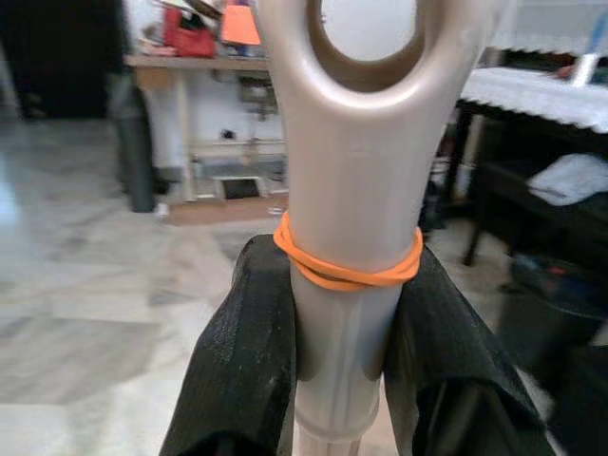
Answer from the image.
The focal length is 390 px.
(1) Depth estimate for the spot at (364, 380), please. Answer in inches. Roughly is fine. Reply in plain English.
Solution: From where the picture was taken, the spot at (364, 380) is about 3 inches away.
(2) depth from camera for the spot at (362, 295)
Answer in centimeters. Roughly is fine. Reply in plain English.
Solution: In this image, the depth of the spot at (362, 295) is roughly 6 centimeters.
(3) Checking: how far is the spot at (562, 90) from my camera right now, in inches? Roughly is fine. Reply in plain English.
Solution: Looking through the camera, the spot at (562, 90) is about 48 inches away.
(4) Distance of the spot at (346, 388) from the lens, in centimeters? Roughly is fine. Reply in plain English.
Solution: The spot at (346, 388) lies at roughly 8 centimeters from the camera.
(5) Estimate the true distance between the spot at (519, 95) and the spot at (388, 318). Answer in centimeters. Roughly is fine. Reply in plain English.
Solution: The spot at (388, 318) lies at a distance from the spot at (519, 95) of about 155 centimeters.
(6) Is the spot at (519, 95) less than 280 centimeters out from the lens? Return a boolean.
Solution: true
